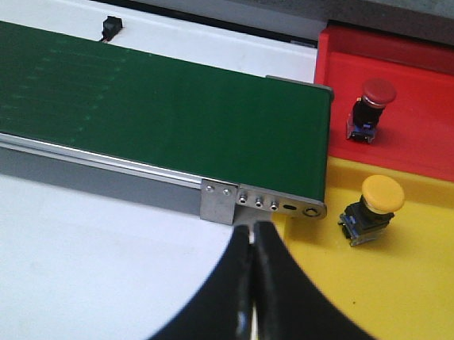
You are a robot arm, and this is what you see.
1. Which way should the black plug slide to get closer to the centre of the photo, left or right?
right
2. Suppose a robot drags the yellow button at pixel 382,192 a little to the right. Relative to the image, is that toward the centre or away from the centre?
away from the centre
3. To crop the yellow button at pixel 382,192 out of this picture while leaving the black plug in, which edge, right or left, should the crop come from?
right
4. Would panning the wrist camera slightly left bring the yellow tray at pixel 425,284 nearer the image centre?
no
5. If you set aside whichever of the yellow button at pixel 382,192 and the black plug is farther from the camera, is the yellow button at pixel 382,192 what remains?
yes
6. Which direction should the black plug be pushed, away from the camera or toward the camera, so it ends up the same distance from the lens as the yellow button at pixel 382,192?
toward the camera
